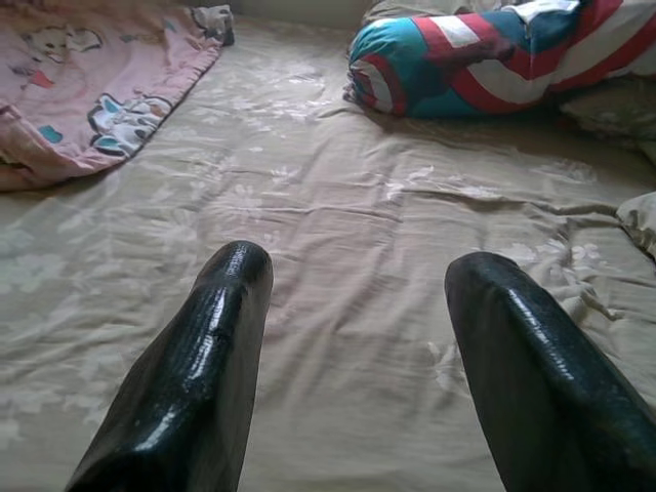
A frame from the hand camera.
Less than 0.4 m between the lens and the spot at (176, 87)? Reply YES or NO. NO
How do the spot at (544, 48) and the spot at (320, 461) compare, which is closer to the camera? the spot at (320, 461)
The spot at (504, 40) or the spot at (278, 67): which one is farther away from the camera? the spot at (278, 67)
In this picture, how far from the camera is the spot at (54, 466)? 0.337 m
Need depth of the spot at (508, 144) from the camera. 0.865 m
